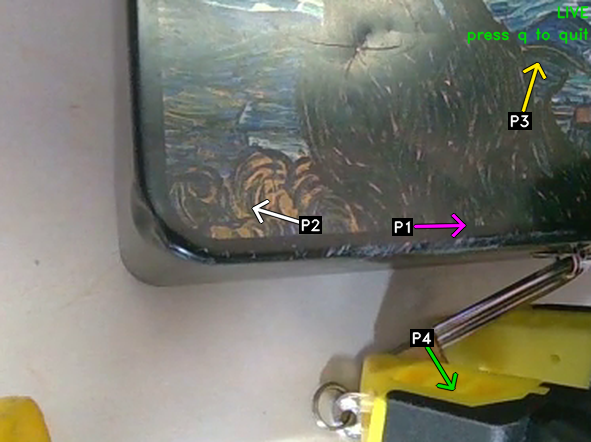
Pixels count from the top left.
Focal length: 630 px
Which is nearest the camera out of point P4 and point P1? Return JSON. {"result": "point P1"}
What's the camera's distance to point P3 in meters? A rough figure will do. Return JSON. {"result_m": 0.16}
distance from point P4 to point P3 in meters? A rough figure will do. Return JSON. {"result_m": 0.09}
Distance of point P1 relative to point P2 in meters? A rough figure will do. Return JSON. {"result_m": 0.05}
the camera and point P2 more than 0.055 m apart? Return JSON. {"result": true}
